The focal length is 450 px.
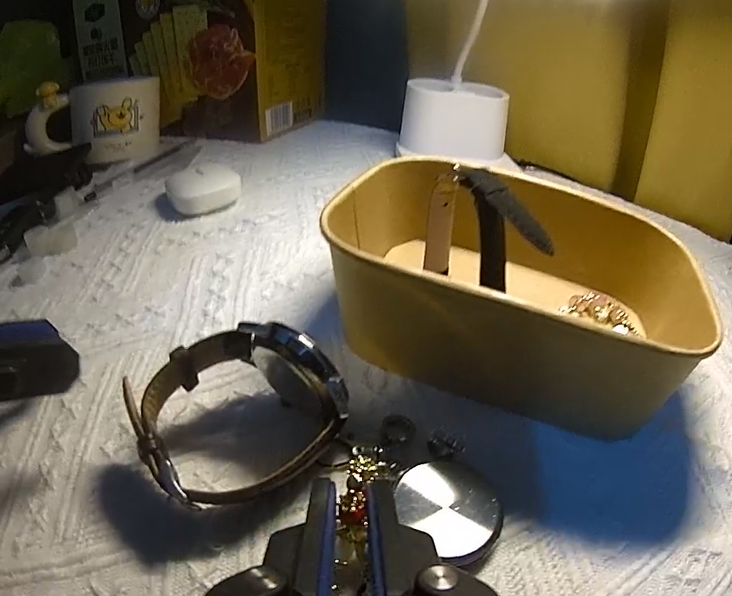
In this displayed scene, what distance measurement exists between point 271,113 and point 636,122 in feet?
1.162

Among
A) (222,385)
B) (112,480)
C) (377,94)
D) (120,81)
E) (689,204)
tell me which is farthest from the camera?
(377,94)

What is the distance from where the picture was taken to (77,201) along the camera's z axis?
31.8cm

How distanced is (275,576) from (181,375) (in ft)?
0.290

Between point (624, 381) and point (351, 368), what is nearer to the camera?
point (624, 381)

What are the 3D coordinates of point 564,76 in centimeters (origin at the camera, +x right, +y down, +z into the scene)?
(18.0, -21.1, 34.5)

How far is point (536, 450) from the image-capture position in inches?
5.96

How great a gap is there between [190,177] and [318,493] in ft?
0.857

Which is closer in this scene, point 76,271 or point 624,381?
point 624,381

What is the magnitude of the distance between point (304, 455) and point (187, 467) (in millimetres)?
49

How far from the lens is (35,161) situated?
324 mm

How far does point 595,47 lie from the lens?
1.036 feet

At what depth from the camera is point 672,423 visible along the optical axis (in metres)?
0.160

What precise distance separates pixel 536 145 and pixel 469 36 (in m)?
0.129

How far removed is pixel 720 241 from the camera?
328mm

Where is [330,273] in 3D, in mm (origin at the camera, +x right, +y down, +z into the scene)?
(-19, -13, 240)

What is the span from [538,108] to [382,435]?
358 mm

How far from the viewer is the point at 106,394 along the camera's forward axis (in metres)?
0.166

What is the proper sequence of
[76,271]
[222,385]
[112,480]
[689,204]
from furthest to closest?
[689,204]
[76,271]
[222,385]
[112,480]

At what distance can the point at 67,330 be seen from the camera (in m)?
0.199

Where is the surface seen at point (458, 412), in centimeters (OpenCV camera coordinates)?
(3.6, 4.4, 16.6)

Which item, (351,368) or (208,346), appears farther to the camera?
(351,368)

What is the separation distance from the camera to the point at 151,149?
1.325 ft
